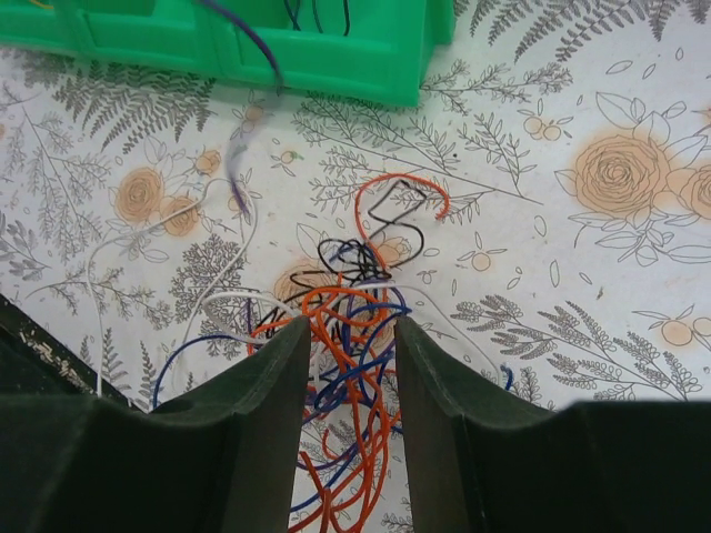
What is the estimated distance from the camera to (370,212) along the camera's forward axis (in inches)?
9.60

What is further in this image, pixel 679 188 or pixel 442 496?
pixel 679 188

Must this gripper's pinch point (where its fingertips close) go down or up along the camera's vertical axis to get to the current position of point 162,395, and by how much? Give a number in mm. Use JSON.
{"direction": "down", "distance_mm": 56}

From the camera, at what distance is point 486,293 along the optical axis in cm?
21.7

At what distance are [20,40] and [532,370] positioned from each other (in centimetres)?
41.4

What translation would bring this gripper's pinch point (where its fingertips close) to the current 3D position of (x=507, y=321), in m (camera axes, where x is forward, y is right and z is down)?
(0.062, 0.075, 0.005)

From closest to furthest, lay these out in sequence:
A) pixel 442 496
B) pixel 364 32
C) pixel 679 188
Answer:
1. pixel 442 496
2. pixel 679 188
3. pixel 364 32

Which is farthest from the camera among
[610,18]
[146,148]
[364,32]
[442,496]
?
[146,148]

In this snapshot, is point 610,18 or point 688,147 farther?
point 610,18

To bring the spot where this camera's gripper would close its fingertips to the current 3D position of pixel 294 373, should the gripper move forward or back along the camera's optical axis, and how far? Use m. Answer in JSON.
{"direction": "back", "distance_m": 0.038}

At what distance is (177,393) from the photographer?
25.9 centimetres

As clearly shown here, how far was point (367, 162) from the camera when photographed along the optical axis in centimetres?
25.1

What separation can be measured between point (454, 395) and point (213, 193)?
237 mm

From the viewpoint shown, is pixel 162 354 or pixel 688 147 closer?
pixel 688 147

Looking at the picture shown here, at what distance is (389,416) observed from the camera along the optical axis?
219 mm

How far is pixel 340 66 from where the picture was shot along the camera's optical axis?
0.224 meters

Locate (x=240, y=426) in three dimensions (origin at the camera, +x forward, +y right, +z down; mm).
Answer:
(62, -17, 22)

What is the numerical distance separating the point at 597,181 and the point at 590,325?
0.231ft

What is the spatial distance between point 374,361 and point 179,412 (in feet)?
0.525

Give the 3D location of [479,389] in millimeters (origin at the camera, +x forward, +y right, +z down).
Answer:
(86, 24, 23)

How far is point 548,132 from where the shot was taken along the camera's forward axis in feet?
0.731

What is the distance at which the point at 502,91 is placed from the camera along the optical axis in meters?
0.234

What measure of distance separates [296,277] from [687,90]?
0.712 feet

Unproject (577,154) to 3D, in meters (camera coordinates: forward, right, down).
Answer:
(0.216, 0.110, -0.058)

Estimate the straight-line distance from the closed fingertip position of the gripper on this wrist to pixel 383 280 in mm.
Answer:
84

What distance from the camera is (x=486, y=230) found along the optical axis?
223mm

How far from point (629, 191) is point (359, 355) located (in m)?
0.154
